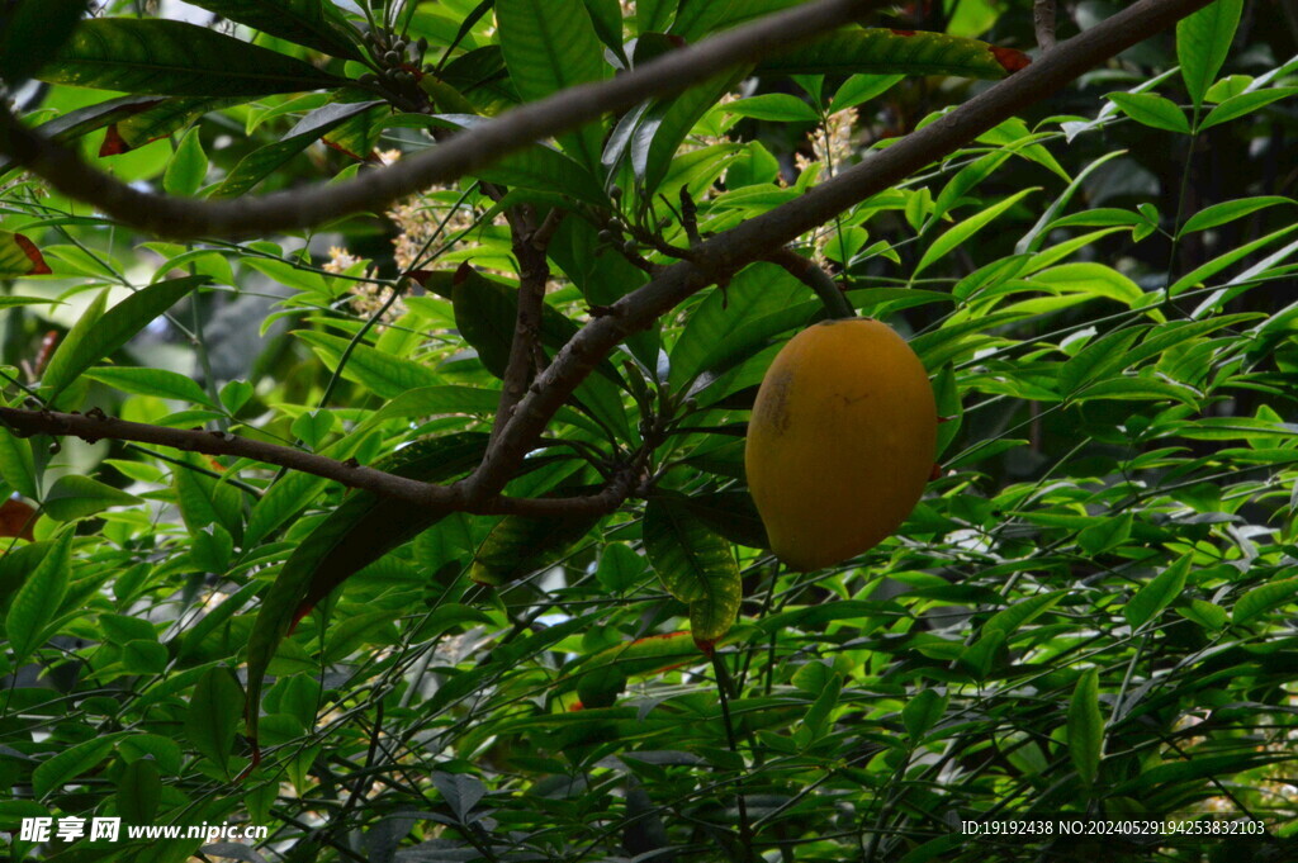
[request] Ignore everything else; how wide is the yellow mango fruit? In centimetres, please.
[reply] 6.9
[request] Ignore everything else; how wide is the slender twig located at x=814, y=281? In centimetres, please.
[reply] 0.9
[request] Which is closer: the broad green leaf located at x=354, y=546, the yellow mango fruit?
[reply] yellow mango fruit
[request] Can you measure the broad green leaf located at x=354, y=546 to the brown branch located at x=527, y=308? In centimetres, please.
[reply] 12.6
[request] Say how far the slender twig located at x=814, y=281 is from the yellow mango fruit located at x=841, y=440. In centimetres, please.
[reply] 8.6
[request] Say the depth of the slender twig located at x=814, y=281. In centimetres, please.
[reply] 66.0
